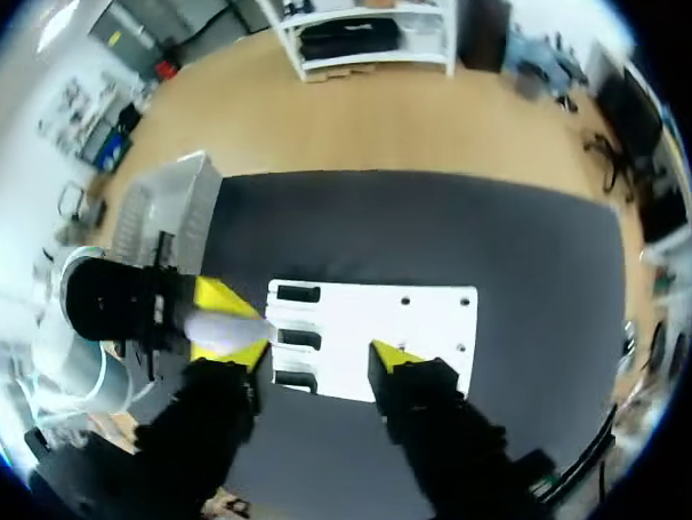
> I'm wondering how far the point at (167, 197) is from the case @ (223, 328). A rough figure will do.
As the crow flies, the case @ (223, 328) to the point at (167, 197) is 572 mm.
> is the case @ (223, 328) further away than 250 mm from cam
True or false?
false
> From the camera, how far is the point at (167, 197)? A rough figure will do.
The z-distance from the camera to the point at (167, 197) is 488 mm.
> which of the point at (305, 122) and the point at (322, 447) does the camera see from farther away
Ranking the point at (305, 122) and the point at (322, 447) by depth, the farther comes out as the point at (305, 122).
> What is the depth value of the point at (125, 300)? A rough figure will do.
The point at (125, 300) has a depth from the camera of 136 mm.
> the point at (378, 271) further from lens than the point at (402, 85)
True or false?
false
